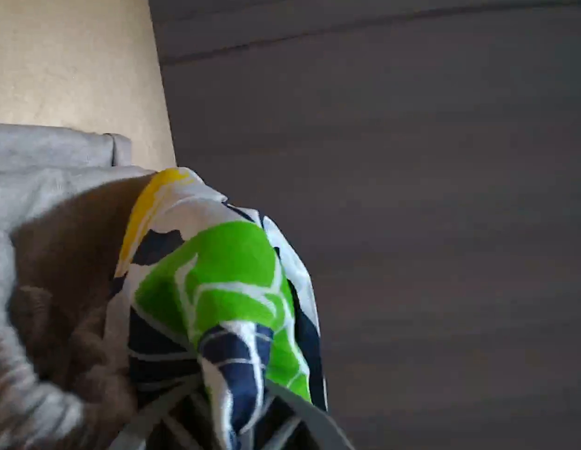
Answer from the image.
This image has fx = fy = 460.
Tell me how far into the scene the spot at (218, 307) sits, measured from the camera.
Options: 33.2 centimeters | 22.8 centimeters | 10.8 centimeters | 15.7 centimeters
10.8 centimeters
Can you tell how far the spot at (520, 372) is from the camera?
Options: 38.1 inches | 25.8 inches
38.1 inches
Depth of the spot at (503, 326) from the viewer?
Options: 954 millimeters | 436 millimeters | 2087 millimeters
954 millimeters
